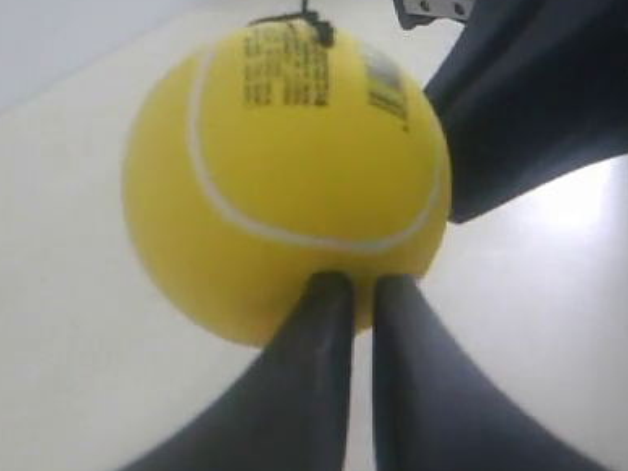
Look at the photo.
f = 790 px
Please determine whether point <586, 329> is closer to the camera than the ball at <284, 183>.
No.
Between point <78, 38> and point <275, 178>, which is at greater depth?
I think point <78, 38>.
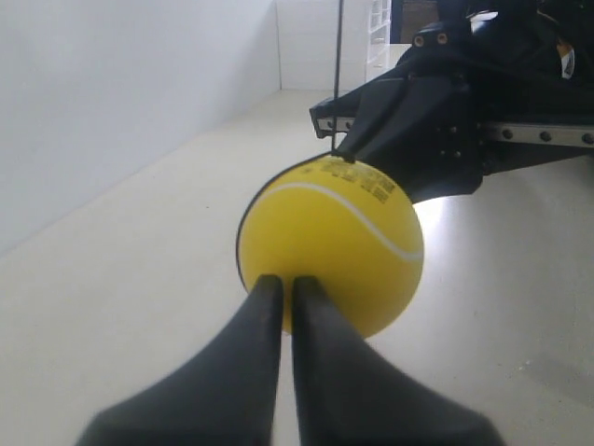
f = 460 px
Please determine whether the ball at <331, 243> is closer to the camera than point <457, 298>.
Yes.
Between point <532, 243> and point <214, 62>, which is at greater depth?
I think point <214, 62>.
